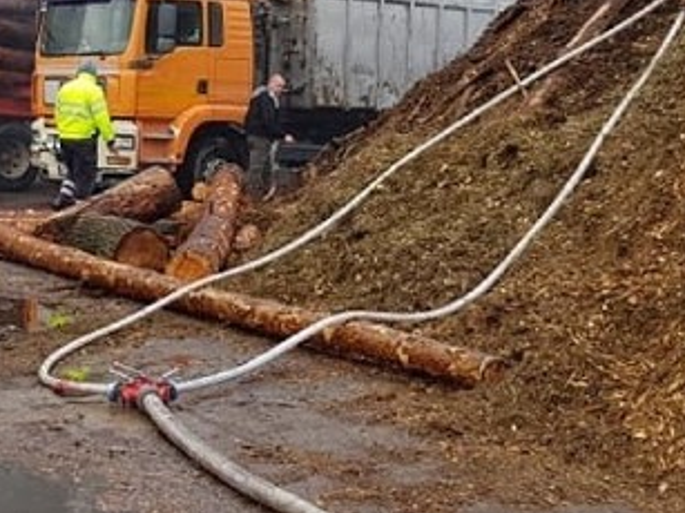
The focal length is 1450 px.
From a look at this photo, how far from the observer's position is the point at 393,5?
17.0 m

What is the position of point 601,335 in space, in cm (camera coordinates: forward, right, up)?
(668, 117, -35)

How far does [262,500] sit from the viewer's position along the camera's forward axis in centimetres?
521

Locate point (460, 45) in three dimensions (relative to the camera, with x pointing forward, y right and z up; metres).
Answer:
(18.13, 1.48, 2.65)

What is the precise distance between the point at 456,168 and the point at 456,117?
1167 millimetres

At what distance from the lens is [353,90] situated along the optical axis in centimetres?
1660

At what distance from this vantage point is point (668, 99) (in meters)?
8.71

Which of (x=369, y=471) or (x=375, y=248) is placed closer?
(x=369, y=471)

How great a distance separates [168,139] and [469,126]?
5.77 metres

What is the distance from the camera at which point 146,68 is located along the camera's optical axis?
14.8 m

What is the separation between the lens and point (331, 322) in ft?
24.6

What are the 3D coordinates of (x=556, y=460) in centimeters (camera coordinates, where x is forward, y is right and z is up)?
(588, 85, -81)

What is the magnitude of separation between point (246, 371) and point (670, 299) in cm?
200

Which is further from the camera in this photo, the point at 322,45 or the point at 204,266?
the point at 322,45

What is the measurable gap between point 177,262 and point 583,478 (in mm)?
4856

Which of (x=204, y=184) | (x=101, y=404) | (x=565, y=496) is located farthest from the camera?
(x=204, y=184)

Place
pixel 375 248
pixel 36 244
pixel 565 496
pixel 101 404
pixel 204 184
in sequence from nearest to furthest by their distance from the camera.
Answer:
pixel 565 496 < pixel 101 404 < pixel 375 248 < pixel 36 244 < pixel 204 184

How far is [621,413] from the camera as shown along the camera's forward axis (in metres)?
6.13

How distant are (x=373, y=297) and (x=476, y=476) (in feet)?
8.59

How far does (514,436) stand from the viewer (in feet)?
20.3

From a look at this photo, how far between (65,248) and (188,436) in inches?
208

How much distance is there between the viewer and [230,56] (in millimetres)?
15525

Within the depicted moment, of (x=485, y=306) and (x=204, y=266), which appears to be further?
(x=204, y=266)
